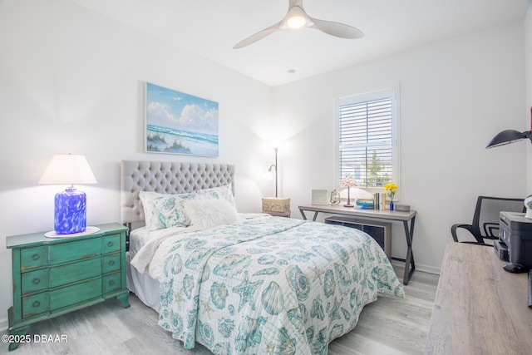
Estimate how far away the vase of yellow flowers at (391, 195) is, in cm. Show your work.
Edges: (387, 183), (394, 210)
Physical span ≈ 35.5 cm
Span in pixels = sqrt((394 - 387)^2 + (210 - 183)^2) = 28 px
Focal length ≈ 270 px
Distance from the camera = focal length * physical span / span in pixels = 270 * 35.5 / 28 = 342.3 cm
